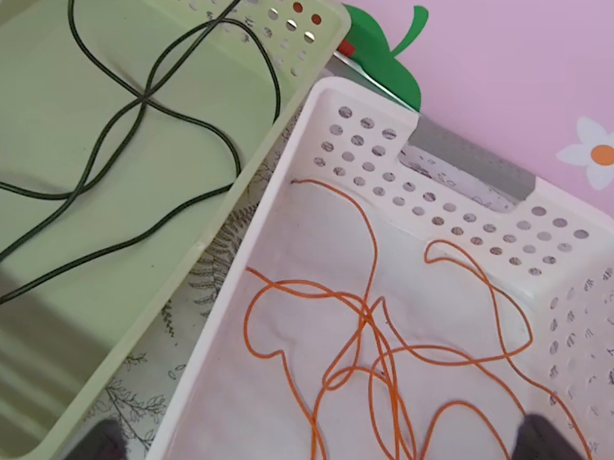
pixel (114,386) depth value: 29.1 centimetres
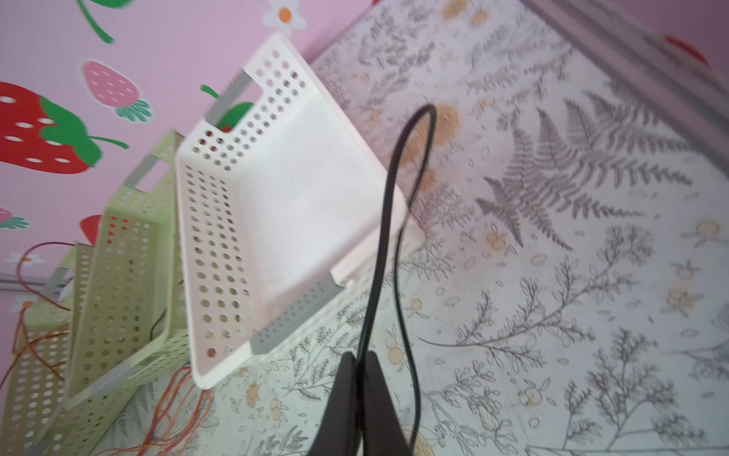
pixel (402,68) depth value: 29.6 centimetres
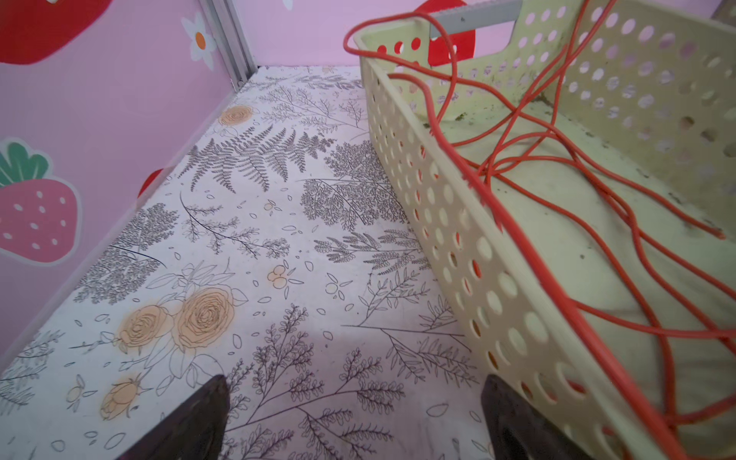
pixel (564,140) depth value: 21.2 centimetres
